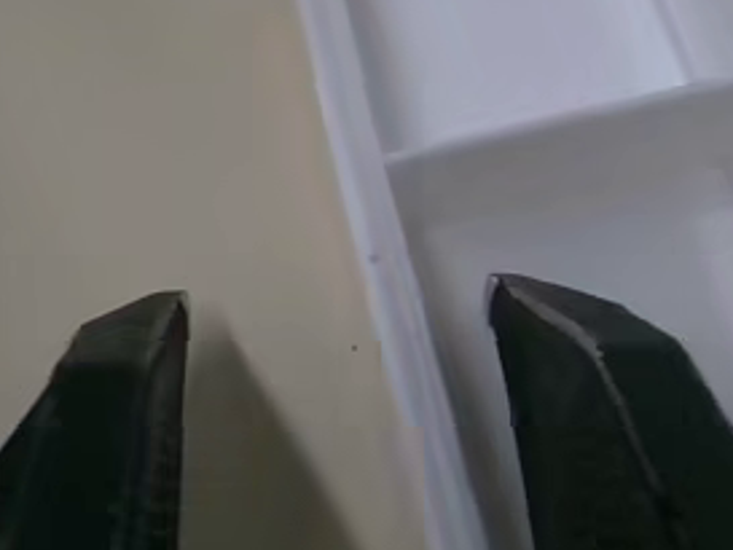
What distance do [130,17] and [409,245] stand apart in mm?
43

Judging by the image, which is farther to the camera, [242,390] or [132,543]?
[242,390]

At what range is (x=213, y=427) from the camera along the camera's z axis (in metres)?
0.102

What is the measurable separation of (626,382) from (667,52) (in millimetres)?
57

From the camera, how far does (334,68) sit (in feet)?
0.381

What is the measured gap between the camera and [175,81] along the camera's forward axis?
0.375 feet

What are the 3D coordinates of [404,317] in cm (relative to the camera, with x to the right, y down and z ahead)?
(0.3, 0.4, 10.1)

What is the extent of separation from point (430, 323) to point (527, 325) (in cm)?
1.3

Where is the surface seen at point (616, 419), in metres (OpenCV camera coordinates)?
(0.017, 0.010, 0.074)

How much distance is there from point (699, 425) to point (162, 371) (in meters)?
0.038

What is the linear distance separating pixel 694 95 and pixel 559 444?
4.5 cm

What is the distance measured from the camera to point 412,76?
11.6cm

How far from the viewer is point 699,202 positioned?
108 mm

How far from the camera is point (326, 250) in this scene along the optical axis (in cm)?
10.8

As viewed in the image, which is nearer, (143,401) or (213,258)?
(143,401)

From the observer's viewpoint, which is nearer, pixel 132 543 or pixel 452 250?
pixel 132 543

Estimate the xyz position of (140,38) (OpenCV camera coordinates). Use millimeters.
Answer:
(-25, -27, 116)

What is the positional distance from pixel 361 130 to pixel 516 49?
0.068 ft

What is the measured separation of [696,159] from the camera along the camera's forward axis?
4.30 inches

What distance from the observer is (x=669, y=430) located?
7.3cm

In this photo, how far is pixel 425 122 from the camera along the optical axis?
0.111 metres
